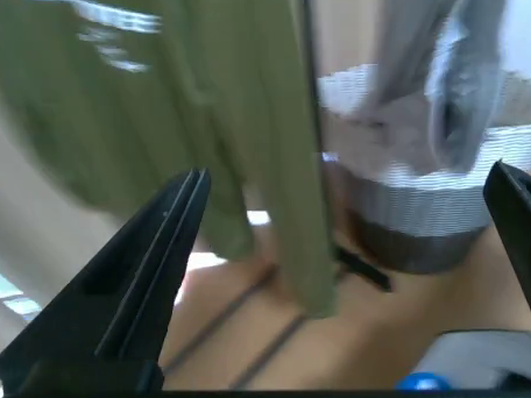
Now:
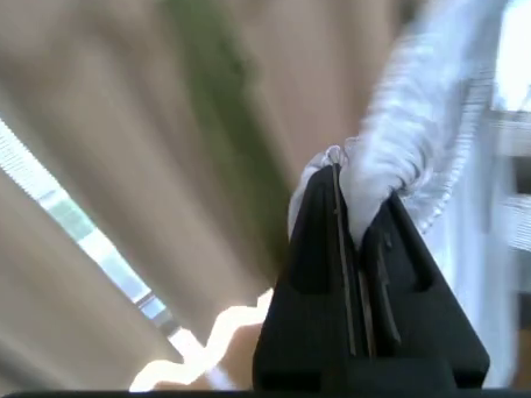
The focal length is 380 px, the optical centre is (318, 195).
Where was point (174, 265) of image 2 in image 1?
[33, 242]
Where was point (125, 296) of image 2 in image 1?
out of view
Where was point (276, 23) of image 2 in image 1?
out of view
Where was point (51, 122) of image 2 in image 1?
out of view
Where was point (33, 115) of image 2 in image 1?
out of view
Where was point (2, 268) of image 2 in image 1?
out of view
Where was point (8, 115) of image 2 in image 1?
out of view
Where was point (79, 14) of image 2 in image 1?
out of view
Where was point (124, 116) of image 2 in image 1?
out of view
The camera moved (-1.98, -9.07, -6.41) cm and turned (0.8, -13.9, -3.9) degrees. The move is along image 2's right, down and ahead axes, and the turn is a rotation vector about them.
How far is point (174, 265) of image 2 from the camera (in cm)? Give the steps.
Match in image 1: (33, 242)
Lens distortion: small
Without the rotation = (33, 242) rotated by (-0.8, 13.9, 3.9) degrees = (154, 227)
Shift in y = 227 - 265 = -38 px
Pixels from centre = 227 - 195 = 32 px
Depth = (focal length × move down - pixels from centre × move ahead) / shift = (380 × (-9.07) - 32 × (-6.41)) / (-38) = (-3446.6 - (-205.12)) / (-38) = -3241.48 / (-38) = 85.3 cm
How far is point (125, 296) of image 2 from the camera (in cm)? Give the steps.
Match in image 1: out of view, so can't triangulate
Depth by eye ≈ 78.6 cm
